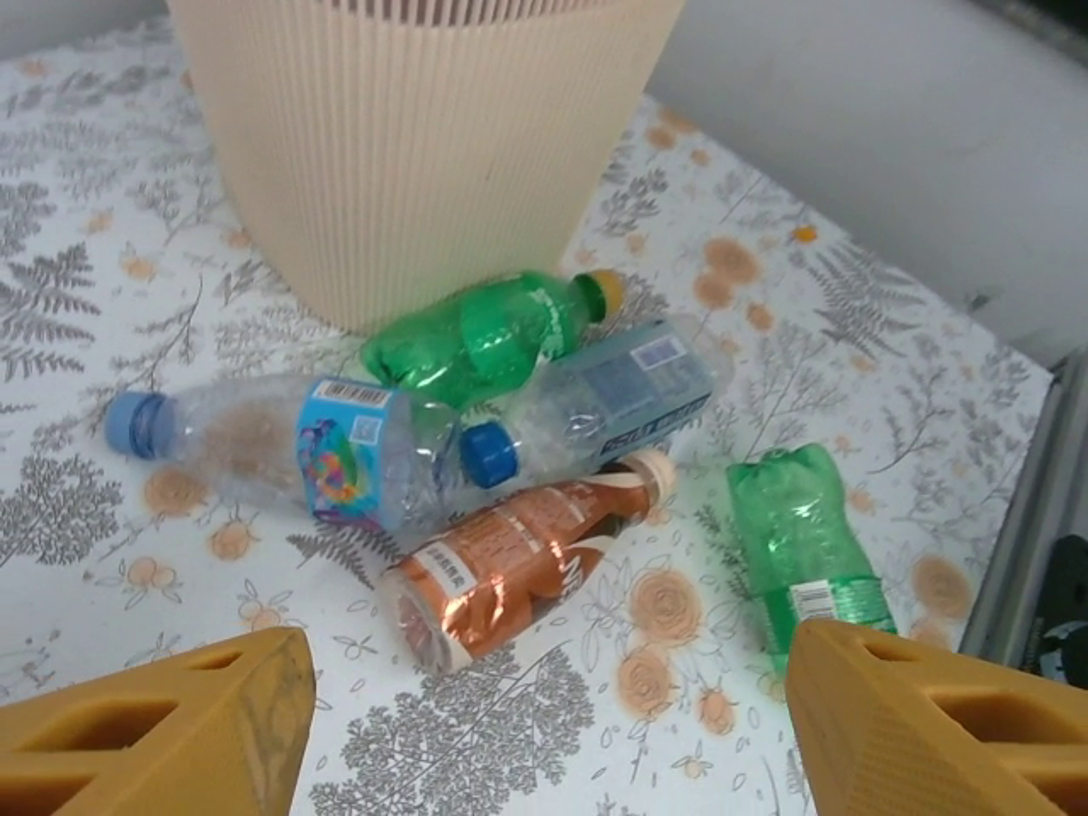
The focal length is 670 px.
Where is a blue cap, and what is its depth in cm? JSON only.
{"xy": [488, 454], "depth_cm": 33.6}
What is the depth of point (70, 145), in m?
0.42
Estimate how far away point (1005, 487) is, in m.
0.46
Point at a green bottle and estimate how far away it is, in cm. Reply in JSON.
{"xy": [810, 570], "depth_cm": 32.2}
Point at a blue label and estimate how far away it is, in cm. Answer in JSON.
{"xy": [345, 415], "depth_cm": 28.6}
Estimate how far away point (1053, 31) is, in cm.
51.4
